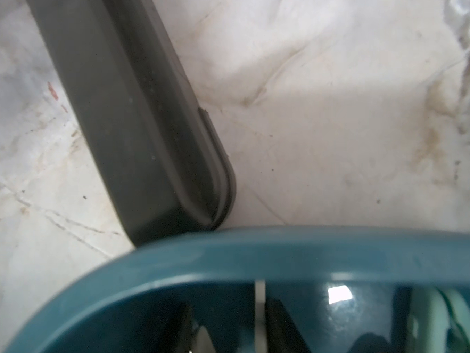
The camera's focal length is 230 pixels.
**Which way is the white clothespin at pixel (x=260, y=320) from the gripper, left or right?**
right

